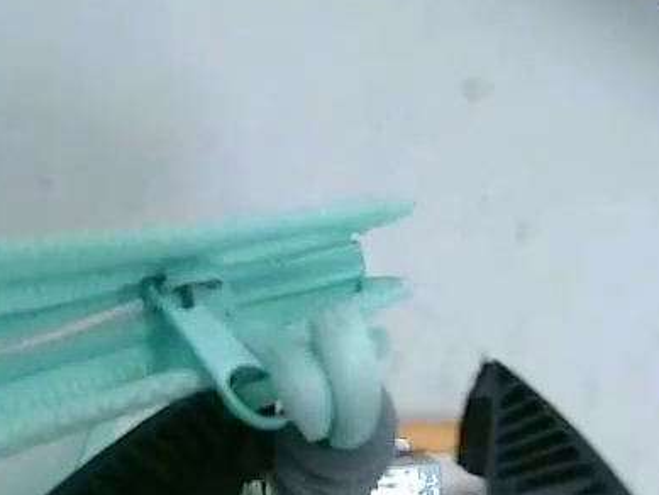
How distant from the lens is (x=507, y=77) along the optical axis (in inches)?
14.68

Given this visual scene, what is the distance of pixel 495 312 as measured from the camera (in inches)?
12.79

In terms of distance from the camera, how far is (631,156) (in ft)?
1.197

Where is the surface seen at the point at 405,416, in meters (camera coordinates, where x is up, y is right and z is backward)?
(-0.067, 0.030, -0.302)

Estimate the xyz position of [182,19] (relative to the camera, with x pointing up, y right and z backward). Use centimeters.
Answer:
(10.7, -6.9, -36.1)

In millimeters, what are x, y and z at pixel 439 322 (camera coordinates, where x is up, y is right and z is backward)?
(-32, 46, -320)

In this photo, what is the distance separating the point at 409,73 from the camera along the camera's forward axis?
0.366 meters

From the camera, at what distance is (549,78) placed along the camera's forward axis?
0.376 meters

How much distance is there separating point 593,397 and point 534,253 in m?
0.066

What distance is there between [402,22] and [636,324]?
179 mm

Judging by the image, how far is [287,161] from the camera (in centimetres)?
33.9

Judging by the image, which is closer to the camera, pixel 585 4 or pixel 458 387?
pixel 458 387

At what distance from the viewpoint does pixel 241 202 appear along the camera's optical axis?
32.8 centimetres

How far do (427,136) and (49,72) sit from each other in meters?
0.172

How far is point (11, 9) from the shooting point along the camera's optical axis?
0.350 m

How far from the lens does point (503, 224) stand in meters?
0.342

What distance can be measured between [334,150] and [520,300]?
0.105m

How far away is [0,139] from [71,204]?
4.3cm

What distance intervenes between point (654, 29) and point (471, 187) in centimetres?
14.2
